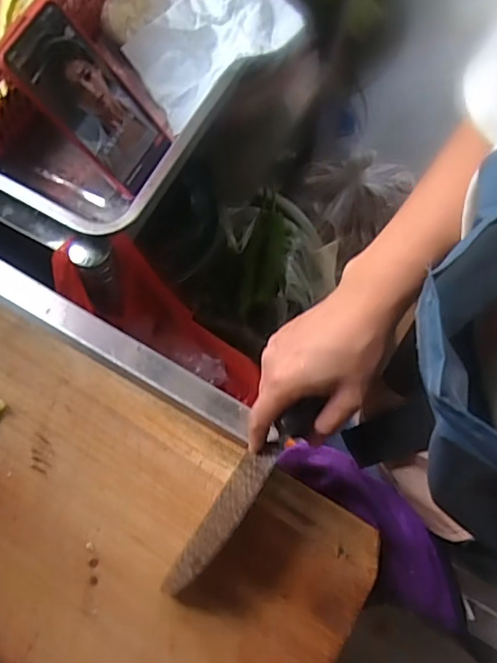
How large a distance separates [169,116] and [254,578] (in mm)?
449

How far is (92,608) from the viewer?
1.295 ft

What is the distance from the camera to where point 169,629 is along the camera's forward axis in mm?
394

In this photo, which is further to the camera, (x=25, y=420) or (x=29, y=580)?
(x=25, y=420)

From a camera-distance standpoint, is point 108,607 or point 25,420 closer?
point 108,607

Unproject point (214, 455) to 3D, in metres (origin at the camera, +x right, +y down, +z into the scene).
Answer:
(-0.028, 0.104, 0.442)

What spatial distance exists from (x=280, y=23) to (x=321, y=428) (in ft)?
1.324

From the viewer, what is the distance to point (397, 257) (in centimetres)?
35.7

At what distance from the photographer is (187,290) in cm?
85.2

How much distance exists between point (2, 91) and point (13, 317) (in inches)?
7.81

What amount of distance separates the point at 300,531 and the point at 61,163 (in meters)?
0.416

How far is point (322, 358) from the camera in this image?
14.04 inches

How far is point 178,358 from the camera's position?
0.677 meters

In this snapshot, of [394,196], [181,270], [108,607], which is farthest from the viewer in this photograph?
[394,196]

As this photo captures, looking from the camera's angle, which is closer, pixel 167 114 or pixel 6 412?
pixel 6 412

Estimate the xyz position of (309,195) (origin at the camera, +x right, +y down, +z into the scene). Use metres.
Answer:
(0.110, -0.253, 1.094)

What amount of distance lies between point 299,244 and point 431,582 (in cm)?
62.5

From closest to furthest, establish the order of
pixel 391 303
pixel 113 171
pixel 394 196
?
pixel 391 303 → pixel 113 171 → pixel 394 196

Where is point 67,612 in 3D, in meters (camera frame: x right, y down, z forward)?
(-0.140, 0.218, 0.393)

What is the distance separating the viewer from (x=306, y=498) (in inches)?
17.08

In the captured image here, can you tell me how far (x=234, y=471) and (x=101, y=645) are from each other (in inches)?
6.56

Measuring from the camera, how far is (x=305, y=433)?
38.4 cm

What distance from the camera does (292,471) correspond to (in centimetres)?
45.3
